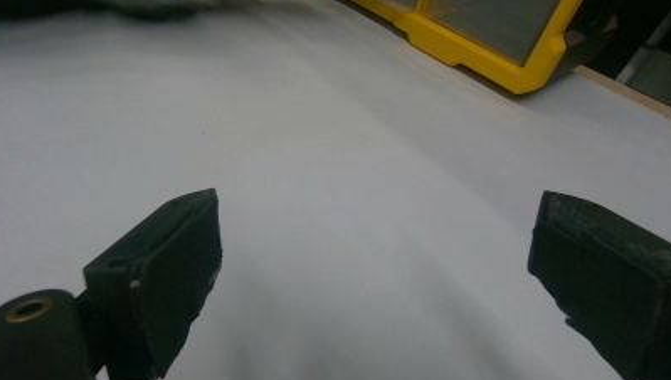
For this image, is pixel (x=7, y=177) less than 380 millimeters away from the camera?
yes
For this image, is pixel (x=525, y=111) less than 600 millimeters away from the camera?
yes
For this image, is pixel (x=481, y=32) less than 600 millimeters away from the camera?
yes
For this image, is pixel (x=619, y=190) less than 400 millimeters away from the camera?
yes
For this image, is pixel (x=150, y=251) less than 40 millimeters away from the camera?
no
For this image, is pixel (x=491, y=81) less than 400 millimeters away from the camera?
yes
